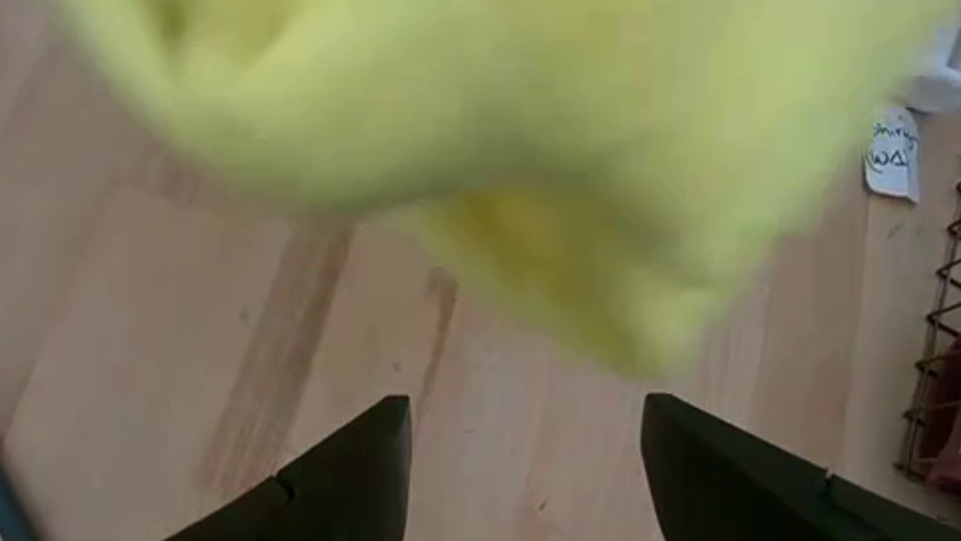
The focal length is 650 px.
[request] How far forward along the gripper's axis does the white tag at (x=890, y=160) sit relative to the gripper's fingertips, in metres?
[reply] 0.234
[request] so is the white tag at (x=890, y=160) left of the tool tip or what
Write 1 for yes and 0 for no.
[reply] 0
